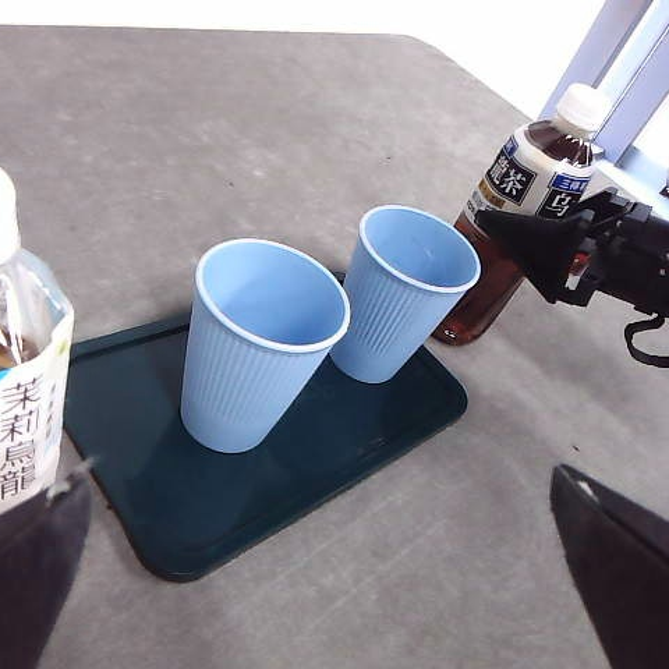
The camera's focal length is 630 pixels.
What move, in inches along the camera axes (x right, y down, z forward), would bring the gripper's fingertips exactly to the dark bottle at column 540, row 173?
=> (5.6, -5.4, 11.5)
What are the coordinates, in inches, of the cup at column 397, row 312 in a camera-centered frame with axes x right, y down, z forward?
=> (1.9, -0.6, 15.8)
